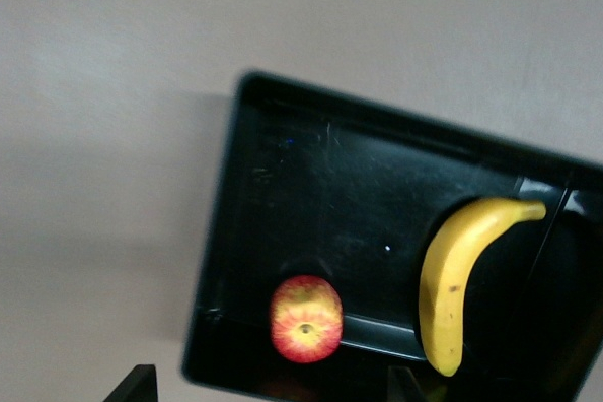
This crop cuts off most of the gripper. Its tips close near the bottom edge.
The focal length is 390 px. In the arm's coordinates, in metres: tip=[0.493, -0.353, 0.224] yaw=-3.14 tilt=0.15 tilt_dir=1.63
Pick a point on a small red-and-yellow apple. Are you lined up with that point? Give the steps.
Small red-and-yellow apple: at (306, 315)
Going straight down, the gripper lands at: (284, 247)
Gap right in the picture ≈ 0.019 m
Gap up in the picture ≈ -0.043 m
Picture right, in the arm's axes = (cos(yaw), sin(yaw)) = (cos(-3.14), sin(-3.14)) = (-1.000, -0.002)
Picture up, in the arm's axes = (-sin(yaw), cos(yaw)) = (0.002, -1.000)
Move = gap right * picture right + gap up * picture up = 0.019 * (-1.000, -0.002) + (-0.043) * (0.002, -1.000) = (-0.019, 0.043) m
Target = tip + move = (0.493, -0.353) + (-0.019, 0.043) = (0.474, -0.310) m
Distance to move = sqrt((-0.019)^2 + 0.043^2) = 0.047 m
Lined up (within 0.02 m)? 0.047 >= 0.02, so no
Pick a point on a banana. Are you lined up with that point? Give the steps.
Banana: at (486, 218)
Going straight down, the gripper lands at: (284, 247)
Gap right in the picture ≈ 0.179 m
Gap up in the picture ≈ 0.033 m
Picture right, in the arm's axes = (cos(yaw), sin(yaw)) = (cos(-3.14), sin(-3.14)) = (-1.000, -0.002)
Picture up, in the arm's axes = (-sin(yaw), cos(yaw)) = (0.002, -1.000)
Move = gap right * picture right + gap up * picture up = 0.179 * (-1.000, -0.002) + 0.033 * (0.002, -1.000) = (-0.179, -0.033) m
Target = tip + move = (0.493, -0.353) + (-0.179, -0.033) = (0.314, -0.386) m
Distance to move = sqrt((-0.179)^2 + (-0.033)^2) = 0.182 m
Lined up (within 0.02 m)? 0.182 >= 0.02, so no
